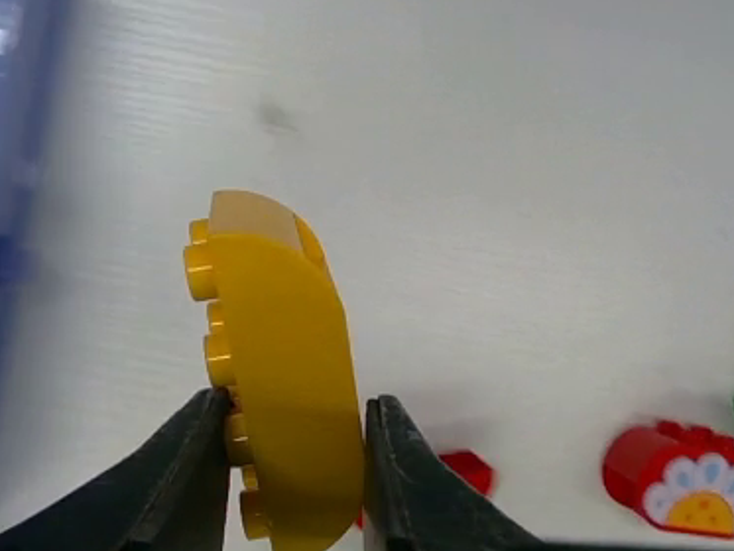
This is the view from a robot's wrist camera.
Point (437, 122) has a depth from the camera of 12.5 inches.
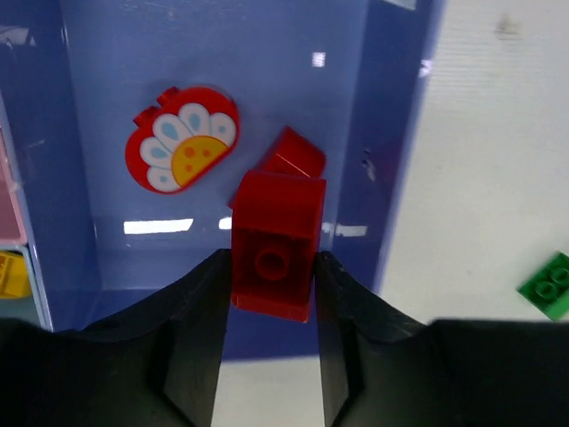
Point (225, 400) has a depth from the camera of 12.2 inches.
